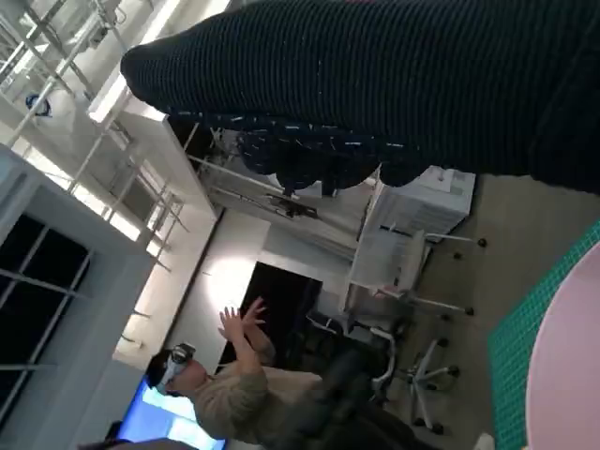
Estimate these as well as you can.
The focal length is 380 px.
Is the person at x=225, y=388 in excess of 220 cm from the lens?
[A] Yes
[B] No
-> [B] No
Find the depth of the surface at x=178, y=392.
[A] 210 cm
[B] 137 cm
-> [B] 137 cm
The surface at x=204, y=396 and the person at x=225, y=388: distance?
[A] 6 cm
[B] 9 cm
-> [B] 9 cm
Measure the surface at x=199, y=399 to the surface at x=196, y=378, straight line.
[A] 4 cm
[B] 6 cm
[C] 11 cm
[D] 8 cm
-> [D] 8 cm
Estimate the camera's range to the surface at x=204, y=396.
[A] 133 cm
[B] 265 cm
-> [A] 133 cm
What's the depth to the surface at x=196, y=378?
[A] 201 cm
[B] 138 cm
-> [B] 138 cm
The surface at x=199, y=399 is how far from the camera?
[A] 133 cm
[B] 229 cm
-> [A] 133 cm
